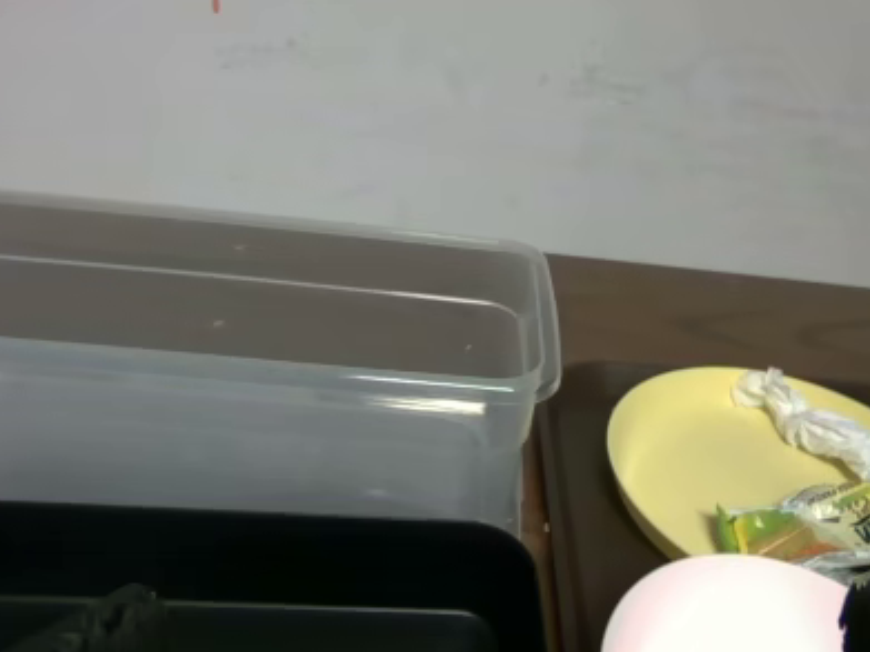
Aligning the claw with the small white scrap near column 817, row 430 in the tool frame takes 17 centimetres to the right and 14 centimetres down.
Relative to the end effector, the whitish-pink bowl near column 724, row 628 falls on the right.
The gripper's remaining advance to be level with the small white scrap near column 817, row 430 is 27 centimetres.
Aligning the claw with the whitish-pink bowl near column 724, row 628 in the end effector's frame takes 8 centimetres to the right and 14 centimetres down.
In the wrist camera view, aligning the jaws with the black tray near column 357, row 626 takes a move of 6 centimetres to the left and 14 centimetres down.
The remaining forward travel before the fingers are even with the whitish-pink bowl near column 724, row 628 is 13 centimetres.
